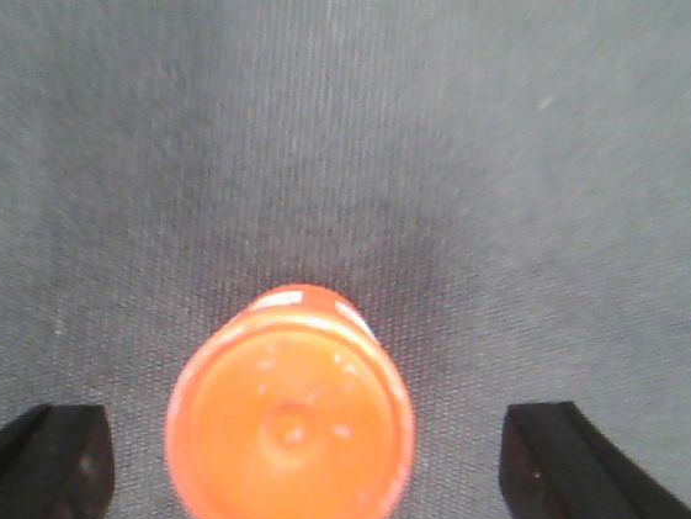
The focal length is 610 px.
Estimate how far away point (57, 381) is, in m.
0.194
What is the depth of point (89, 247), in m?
0.192
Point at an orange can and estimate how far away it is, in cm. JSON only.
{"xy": [288, 425], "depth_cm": 11.4}
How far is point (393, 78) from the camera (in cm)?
18.5
